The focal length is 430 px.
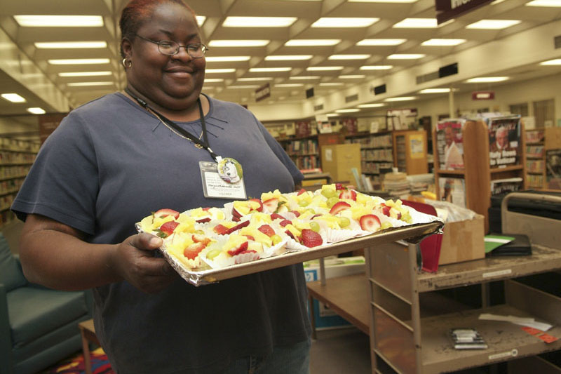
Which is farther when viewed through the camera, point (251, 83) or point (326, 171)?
point (251, 83)

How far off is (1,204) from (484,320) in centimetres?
1045

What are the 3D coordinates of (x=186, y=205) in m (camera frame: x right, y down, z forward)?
(-0.24, 0.05, 1.09)

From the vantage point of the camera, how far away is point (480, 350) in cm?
214

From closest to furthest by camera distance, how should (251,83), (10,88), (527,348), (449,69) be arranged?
1. (527,348)
2. (10,88)
3. (449,69)
4. (251,83)

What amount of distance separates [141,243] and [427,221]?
28.3 inches

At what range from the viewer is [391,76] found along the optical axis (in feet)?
47.9

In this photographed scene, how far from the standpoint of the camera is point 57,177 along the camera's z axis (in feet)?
3.15

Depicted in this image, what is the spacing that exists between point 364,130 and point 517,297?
10.3m

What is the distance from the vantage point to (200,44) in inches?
47.2

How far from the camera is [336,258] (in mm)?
4160

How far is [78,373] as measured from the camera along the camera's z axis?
3.41 meters

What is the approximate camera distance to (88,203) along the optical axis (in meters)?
0.99

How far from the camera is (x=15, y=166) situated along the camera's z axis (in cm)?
1105

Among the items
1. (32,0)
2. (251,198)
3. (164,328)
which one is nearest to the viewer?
(164,328)

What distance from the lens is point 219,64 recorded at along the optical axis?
36.7ft

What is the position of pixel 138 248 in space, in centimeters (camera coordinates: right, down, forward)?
(-27, 12, 80)

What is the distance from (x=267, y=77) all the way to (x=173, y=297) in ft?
42.9

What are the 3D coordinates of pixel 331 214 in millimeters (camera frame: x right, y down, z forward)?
(147, 79, 1247)

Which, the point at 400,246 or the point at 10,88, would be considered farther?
the point at 10,88

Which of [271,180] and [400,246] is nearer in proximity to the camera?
[271,180]

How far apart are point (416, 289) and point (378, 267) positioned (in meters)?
0.43

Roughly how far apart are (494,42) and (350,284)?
9.43 metres
